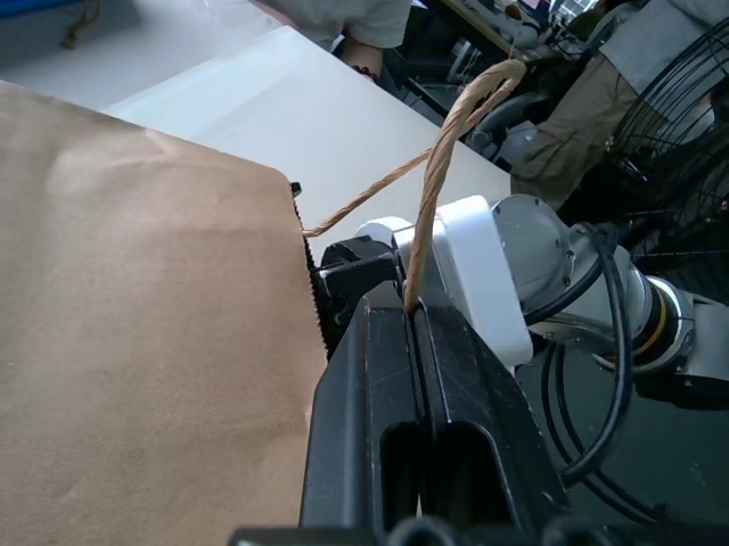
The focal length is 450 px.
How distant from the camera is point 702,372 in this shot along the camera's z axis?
277mm

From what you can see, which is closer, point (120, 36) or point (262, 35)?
point (120, 36)

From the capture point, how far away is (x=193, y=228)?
0.449ft

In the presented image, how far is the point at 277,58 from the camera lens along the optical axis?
51.7 cm

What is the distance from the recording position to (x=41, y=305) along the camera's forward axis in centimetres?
10.6

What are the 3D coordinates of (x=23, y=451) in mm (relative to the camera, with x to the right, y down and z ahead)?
(-71, 37, 93)

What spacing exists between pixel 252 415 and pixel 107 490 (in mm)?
31

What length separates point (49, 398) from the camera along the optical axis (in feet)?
0.33

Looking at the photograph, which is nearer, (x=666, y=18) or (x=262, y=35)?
(x=262, y=35)

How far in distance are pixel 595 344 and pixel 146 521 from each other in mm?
258

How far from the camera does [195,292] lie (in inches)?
4.76

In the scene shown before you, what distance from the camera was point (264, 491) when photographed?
95mm

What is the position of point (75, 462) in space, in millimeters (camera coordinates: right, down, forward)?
(-59, 38, 91)

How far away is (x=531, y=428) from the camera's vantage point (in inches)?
2.39

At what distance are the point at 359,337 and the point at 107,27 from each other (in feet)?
1.47

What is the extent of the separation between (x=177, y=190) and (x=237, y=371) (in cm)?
6.9

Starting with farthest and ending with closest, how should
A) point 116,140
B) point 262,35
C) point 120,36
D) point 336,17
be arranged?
1. point 336,17
2. point 262,35
3. point 120,36
4. point 116,140

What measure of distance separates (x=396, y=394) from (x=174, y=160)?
5.00 inches

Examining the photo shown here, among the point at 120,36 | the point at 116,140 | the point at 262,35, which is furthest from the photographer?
the point at 262,35

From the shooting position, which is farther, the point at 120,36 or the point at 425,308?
the point at 120,36

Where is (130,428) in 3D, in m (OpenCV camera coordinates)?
(-0.049, 0.032, 0.094)

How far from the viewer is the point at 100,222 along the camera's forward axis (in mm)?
128

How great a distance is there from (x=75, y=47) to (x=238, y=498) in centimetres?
39.8
